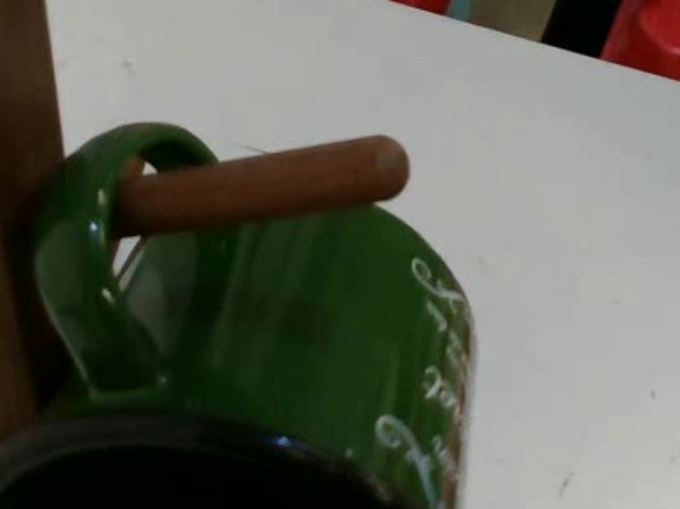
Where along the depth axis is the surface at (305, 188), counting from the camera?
about 149 mm
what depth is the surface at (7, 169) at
about 156 mm
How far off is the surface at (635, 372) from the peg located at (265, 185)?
about 398 mm
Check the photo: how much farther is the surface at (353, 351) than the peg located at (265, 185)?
about 25 mm
